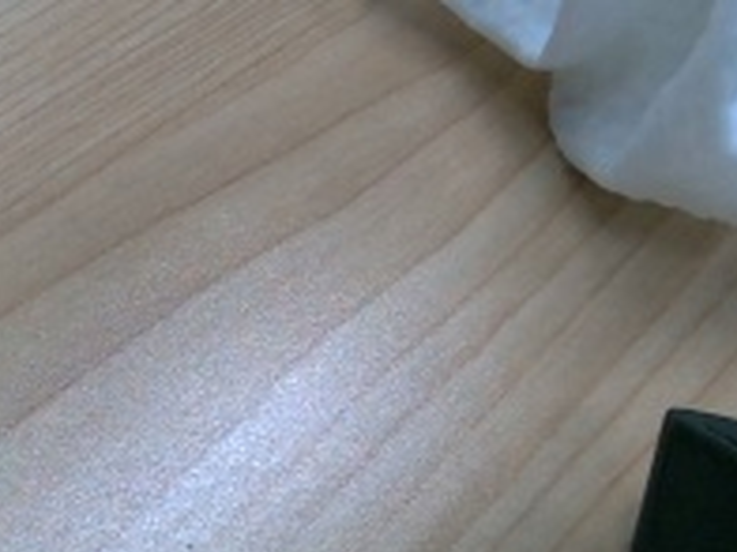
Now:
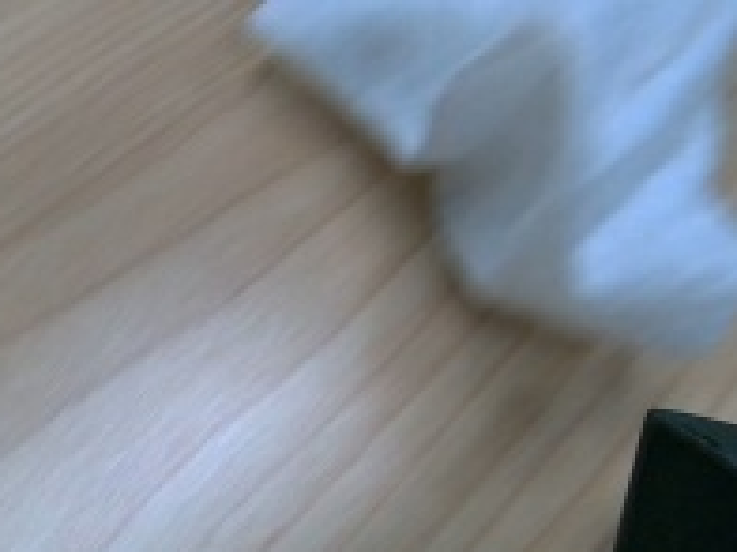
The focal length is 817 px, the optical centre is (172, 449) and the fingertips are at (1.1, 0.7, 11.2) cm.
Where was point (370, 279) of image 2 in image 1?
[486, 186]
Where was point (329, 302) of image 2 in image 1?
[445, 206]
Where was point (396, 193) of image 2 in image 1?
[510, 107]
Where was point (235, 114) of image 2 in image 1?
[348, 35]
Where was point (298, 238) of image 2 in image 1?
[420, 142]
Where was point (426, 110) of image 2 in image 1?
[553, 11]
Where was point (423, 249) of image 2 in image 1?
[537, 160]
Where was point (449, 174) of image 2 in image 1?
[573, 76]
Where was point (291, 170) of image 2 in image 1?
[410, 84]
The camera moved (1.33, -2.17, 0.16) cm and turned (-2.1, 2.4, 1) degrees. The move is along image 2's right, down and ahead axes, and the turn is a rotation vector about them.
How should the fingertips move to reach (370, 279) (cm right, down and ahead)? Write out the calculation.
Match in image 1: (486, 186)
Lens distortion: small
Corrected for the turn = (486, 186) rotated by (2.1, -2.4, -1) degrees = (446, 152)
Parallax in y = 152 - 279 = -127 px
Pixels from centre = 152 - 449 = -297 px
Depth = (focal length · move down - pixels from centre · move ahead) / parallax = (817 · (-2.17) - (-297) · 0.16) / (-127) = (-1772.89 - (-47.52)) / (-127) = -1725.37 / (-127) = 13.6 cm
Right of the camera = (x - centre x) · depth / focal length = (370 - 172) · 13.6 / 817 = 3.3 cm
Down from the camera = (y - centre y) · depth / focal length = (279 - 449) · 13.6 / 817 = -2.8 cm
Offset = (right, down, depth) - fingertips = (3.3, -2.8, 13.6) - (1.1, 0.7, 11.2) = (2.2, -3.5, 2.4) cm
If I closed now, would that point be between the fingertips? no
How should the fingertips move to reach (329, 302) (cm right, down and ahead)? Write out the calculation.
Match in image 1: (445, 206)
Lens distortion: small
Corrected for the turn = (445, 206) rotated by (2.1, -2.4, -1) degrees = (406, 172)
Parallax in y = 172 - 302 = -130 px
Pixels from centre = 172 - 449 = -277 px
Depth = (focal length · move down - pixels from centre · move ahead) / parallax = (817 · (-2.17) - (-277) · 0.16) / (-130) = (-1772.89 - (-44.32)) / (-130) = -1728.57 / (-130) = 13.3 cm
Right of the camera = (x - centre x) · depth / focal length = (329 - 172) · 13.3 / 817 = 2.6 cm
Down from the camera = (y - centre y) · depth / focal length = (302 - 449) · 13.3 / 817 = -2.4 cm
Offset = (right, down, depth) - fingertips = (2.6, -2.4, 13.3) - (1.1, 0.7, 11.2) = (1.5, -3.1, 2.1) cm
If I closed now, would that point be between the fingertips? no
